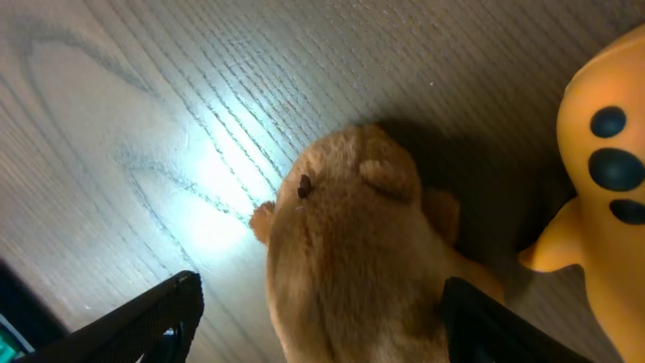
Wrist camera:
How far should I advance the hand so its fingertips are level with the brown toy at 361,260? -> Approximately 12 millimeters.
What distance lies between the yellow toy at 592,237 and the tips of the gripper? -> That's about 107 millimeters.
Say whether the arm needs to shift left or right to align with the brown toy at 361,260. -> Right, as far as I can tell.
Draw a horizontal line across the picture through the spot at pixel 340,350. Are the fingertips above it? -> Yes.
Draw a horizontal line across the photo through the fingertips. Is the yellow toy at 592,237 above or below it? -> In the photo, the yellow toy at 592,237 is above the fingertips.
